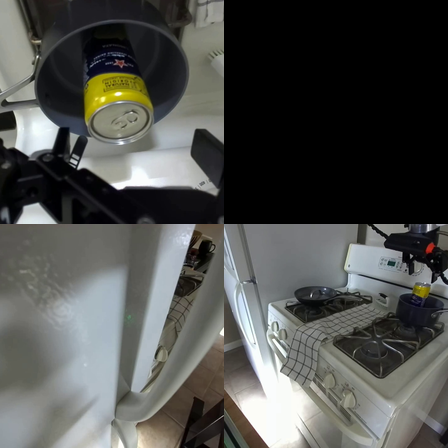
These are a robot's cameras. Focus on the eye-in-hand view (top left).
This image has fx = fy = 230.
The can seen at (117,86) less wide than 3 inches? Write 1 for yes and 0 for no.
1
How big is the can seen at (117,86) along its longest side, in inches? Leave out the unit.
4.0
